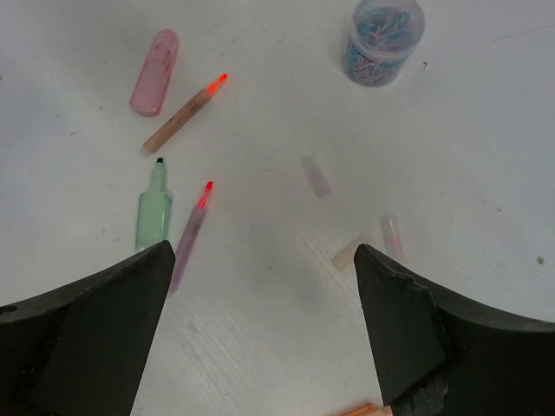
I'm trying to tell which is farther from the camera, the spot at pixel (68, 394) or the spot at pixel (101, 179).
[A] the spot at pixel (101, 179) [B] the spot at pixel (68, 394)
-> [A]
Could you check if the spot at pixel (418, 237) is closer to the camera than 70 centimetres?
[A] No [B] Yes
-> [B]
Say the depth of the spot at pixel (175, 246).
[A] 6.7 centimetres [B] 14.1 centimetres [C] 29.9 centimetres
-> [C]
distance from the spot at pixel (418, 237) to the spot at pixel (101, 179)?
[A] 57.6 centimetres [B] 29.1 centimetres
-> [B]
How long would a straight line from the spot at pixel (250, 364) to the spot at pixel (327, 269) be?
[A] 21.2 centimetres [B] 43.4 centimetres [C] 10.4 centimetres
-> [C]
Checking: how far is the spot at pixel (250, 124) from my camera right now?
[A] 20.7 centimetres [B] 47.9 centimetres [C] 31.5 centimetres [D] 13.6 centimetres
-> [C]
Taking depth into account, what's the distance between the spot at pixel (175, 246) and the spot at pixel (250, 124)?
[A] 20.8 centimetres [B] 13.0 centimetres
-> [B]
